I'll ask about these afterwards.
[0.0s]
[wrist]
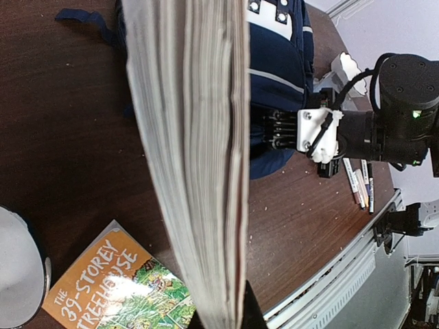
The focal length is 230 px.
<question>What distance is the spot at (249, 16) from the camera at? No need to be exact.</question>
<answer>It's about 32 centimetres away.</answer>
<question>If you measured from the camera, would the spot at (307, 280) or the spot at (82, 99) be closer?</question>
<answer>The spot at (82, 99) is nearer.</answer>
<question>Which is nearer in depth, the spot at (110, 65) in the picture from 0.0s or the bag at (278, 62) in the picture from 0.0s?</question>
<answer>The spot at (110, 65) in the picture from 0.0s, it seems.</answer>
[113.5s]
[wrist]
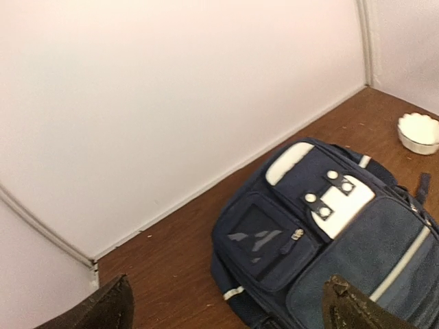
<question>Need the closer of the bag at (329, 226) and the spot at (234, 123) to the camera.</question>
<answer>That's the bag at (329, 226).</answer>
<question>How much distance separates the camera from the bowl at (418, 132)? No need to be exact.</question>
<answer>Its depth is about 44 centimetres.</answer>
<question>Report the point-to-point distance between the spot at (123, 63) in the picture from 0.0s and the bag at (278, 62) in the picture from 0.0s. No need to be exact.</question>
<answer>Somewhere around 23 centimetres.</answer>
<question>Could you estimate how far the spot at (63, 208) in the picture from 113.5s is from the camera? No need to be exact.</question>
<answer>Around 50 centimetres.</answer>
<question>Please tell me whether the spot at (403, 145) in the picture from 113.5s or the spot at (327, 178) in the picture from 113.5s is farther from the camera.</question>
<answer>The spot at (403, 145) in the picture from 113.5s, I'd say.</answer>
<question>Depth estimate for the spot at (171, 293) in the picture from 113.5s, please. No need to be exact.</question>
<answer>Somewhere near 45 centimetres.</answer>
